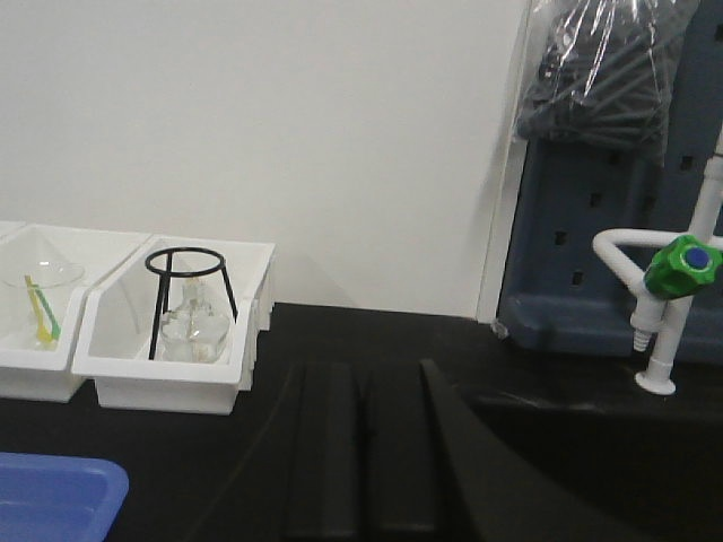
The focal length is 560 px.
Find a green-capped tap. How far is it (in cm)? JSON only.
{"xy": [684, 268], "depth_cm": 41.6}
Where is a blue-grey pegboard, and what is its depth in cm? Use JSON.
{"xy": [563, 304], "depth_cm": 75.9}
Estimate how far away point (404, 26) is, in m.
0.683
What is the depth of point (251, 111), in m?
0.721
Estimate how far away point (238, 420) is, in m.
0.556
